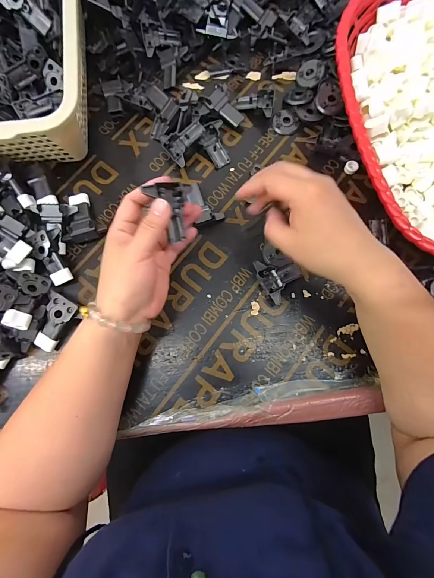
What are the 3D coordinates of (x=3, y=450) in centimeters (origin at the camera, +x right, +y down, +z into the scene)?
(-19.9, 15.1, 26.9)

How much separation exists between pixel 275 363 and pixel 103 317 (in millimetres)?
207

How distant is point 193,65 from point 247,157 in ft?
0.584

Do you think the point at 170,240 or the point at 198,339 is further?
the point at 198,339

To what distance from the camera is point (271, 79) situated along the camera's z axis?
0.449 meters

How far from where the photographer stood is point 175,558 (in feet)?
0.661

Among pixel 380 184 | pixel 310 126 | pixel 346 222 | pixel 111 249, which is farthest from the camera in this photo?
pixel 310 126

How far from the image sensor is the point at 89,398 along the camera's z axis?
0.915 feet

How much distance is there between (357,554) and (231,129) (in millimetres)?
477

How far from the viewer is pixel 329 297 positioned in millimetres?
370

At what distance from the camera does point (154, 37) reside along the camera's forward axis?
43.0 centimetres

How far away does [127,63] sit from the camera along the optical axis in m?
0.432

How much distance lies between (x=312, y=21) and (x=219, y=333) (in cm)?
49.9

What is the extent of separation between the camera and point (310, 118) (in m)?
0.419

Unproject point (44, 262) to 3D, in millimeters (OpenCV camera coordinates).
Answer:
(-214, -33, 357)

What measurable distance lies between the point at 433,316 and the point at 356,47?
1.134ft

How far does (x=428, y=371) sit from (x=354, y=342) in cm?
9.9

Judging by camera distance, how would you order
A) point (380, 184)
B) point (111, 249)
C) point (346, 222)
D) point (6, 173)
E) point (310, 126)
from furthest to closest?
point (310, 126) > point (6, 173) > point (380, 184) > point (111, 249) > point (346, 222)

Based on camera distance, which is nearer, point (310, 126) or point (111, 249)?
point (111, 249)

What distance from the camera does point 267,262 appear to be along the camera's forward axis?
1.247 feet

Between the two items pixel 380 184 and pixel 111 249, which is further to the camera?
pixel 380 184

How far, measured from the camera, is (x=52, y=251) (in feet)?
1.160

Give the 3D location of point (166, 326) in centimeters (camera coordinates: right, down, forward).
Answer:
(-6.4, 4.7, 36.4)
